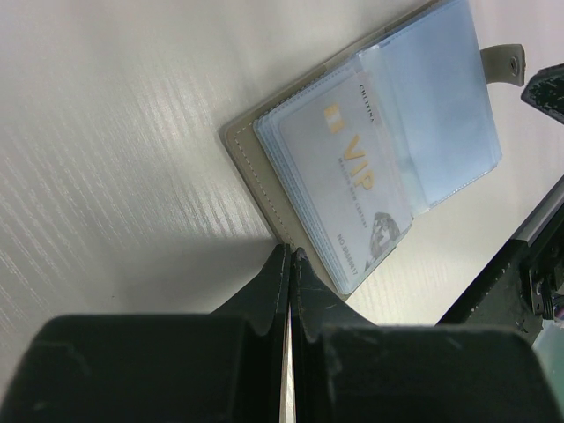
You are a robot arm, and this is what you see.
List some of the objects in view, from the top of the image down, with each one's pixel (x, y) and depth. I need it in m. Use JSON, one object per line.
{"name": "gray card holder wallet", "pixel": [506, 63], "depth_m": 0.183}
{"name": "white VIP card", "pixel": [345, 166], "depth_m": 0.153}

